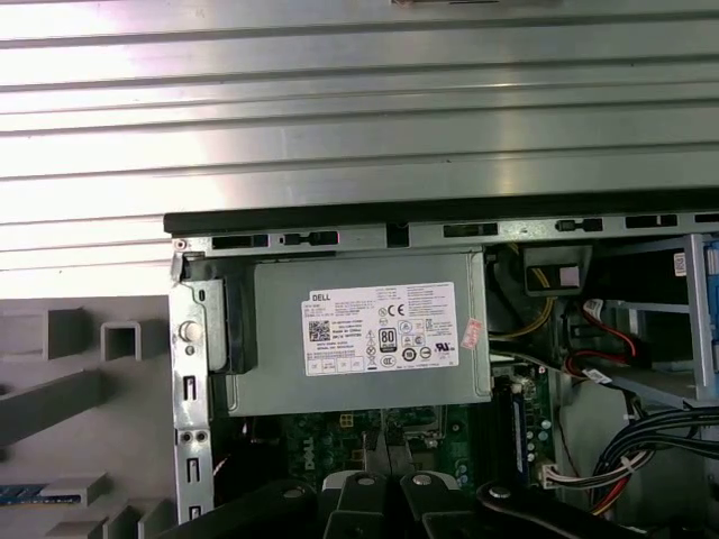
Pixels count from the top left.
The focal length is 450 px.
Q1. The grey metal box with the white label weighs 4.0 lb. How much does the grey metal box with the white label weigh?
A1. 4.0 lb

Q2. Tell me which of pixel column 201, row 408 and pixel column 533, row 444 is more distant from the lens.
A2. Pixel column 533, row 444 is more distant.

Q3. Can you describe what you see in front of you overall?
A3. I see an opened desktop computer case with a grey metal box inside that carries a white Dell label, and part of a green circuit board and bundles of wires are visible around it. Ridged silvery metal fills the area above the case, and a grey surface with raised blocky shapes is to the left. The dark jaws of my gripper reach in from the bottom edge.

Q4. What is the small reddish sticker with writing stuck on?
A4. It is on the grey metal power supply, just right of the white label.

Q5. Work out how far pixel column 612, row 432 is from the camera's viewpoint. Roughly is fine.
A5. Its depth is about 38 cm.

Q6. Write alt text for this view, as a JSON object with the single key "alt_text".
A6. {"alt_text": "A robot gripper reaching into an open desktop computer case with a labelled grey power supply, a green circuit board and bundled wires."}

